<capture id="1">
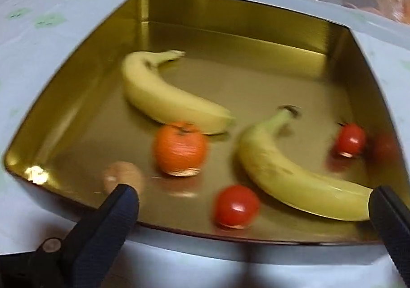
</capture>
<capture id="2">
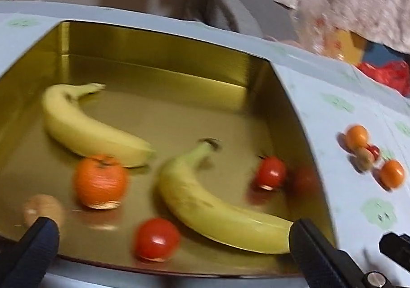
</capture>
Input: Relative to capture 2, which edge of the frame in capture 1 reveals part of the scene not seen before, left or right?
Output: left
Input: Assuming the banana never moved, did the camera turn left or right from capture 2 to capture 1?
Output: left
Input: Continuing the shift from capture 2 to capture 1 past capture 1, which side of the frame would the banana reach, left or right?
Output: right
